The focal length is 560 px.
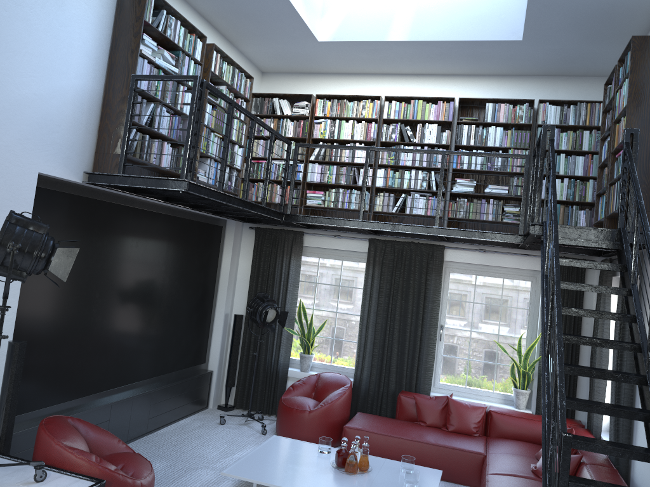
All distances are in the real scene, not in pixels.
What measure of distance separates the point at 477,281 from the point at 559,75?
104 inches

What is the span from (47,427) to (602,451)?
3.45 meters

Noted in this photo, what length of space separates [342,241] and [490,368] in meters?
2.35

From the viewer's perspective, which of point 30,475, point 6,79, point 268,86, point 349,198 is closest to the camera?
point 30,475

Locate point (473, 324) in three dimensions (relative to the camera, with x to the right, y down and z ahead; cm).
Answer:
(180, 125, 680)

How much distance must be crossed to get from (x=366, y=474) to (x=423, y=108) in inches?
164

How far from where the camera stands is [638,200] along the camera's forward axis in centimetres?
392

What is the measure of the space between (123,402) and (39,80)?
3108 mm

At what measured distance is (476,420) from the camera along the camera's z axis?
601cm

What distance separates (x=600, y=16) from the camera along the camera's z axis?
5153mm

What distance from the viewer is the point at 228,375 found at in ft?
23.7

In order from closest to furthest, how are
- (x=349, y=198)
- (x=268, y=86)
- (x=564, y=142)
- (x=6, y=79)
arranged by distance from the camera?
(x=6, y=79)
(x=564, y=142)
(x=349, y=198)
(x=268, y=86)

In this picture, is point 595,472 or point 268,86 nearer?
point 595,472

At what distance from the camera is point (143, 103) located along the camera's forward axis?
4.56 m

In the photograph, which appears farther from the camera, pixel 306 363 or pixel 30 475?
pixel 306 363

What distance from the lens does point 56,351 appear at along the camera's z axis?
465 cm

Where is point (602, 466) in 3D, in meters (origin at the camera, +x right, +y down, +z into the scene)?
(2.28, 2.02, 4.62)

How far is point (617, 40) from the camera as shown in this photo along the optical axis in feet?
18.4

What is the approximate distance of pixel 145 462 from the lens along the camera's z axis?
162 inches

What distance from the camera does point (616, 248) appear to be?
4313 mm

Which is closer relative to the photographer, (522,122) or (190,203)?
(190,203)

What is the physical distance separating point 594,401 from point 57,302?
4026 mm

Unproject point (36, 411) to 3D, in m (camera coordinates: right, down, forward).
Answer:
(-2.30, 1.52, 4.49)
